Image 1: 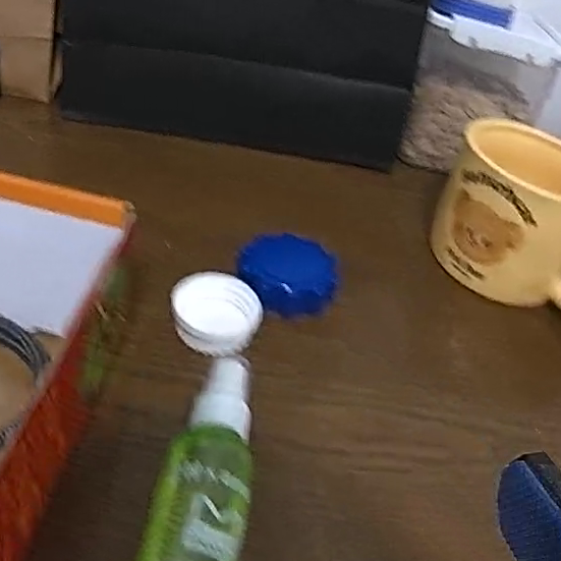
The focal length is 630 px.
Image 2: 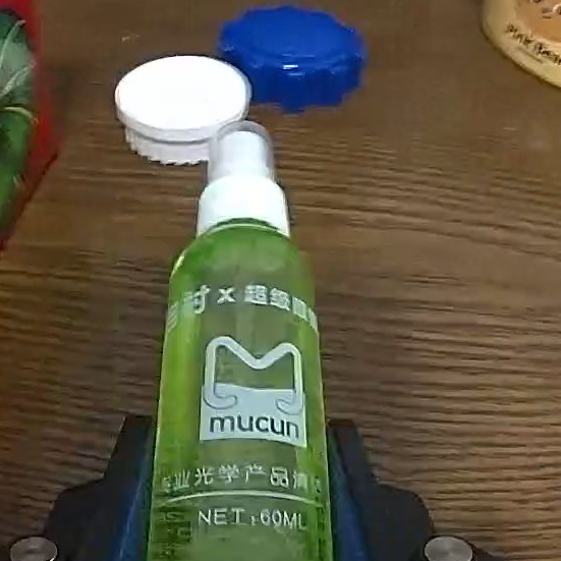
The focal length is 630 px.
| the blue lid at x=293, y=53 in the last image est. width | 5.2 cm |
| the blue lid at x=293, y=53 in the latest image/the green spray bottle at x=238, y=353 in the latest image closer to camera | The green spray bottle |
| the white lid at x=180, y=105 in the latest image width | 3.9 cm |
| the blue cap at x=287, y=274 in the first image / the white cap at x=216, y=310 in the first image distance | 4.5 cm |
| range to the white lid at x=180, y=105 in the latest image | 18.1 cm |
